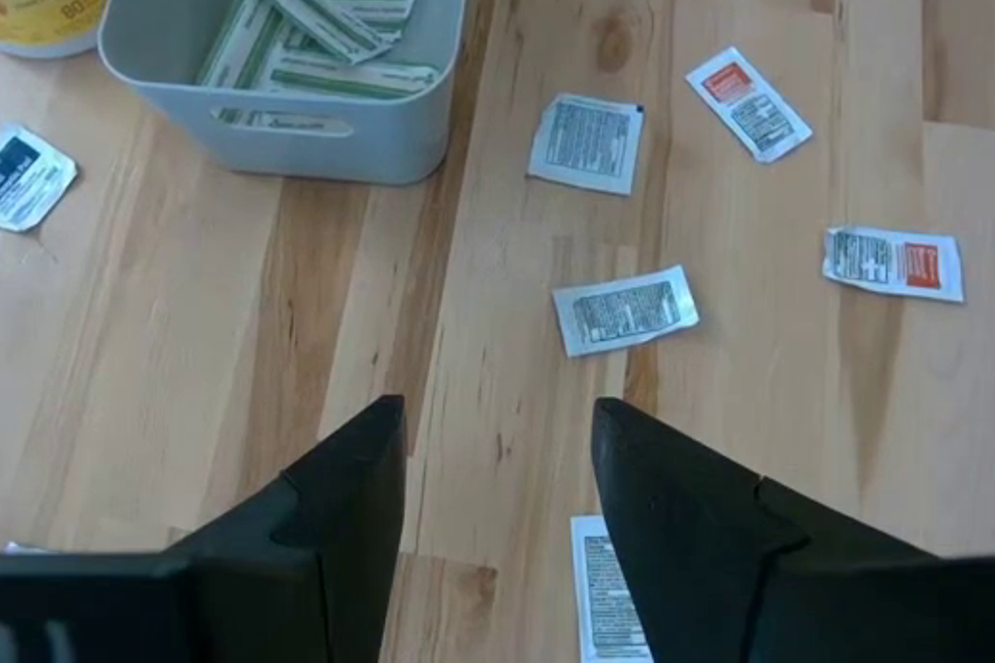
Question: How long is the small white packet at (888, 261) at its longest point?
A. 18 millimetres
B. 62 millimetres
C. 27 millimetres
D. 41 millimetres
Answer: B

